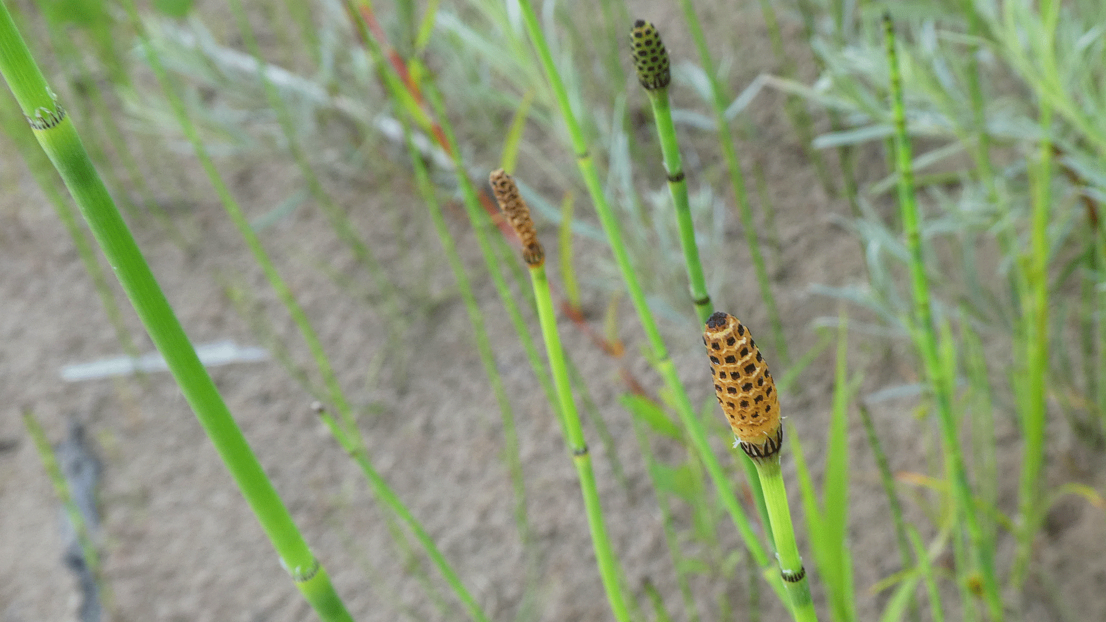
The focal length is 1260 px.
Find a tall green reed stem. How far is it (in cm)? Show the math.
Position in the image: (931, 341)
Endpoints: (883, 18), (997, 620)
Size in pixels = sqrt((997 - 883)^2 + (620 - 18)^2) = 613 px
Real size ≈ 14.3 cm
Depth = focal length * real size / size in pixels = 1260 * 14.3 / 613 = 29.4 cm
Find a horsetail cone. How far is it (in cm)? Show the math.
Position in the image: (743, 386)
Endpoints: (718, 311), (768, 456)
Size in pixels = sqrt((768 - 718)^2 + (456 - 311)^2) = 153 px
Real size ≈ 2.0 cm
Depth = focal length * real size / size in pixels = 1260 * 2.0 / 153 = 16.5 cm
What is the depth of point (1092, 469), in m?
0.387
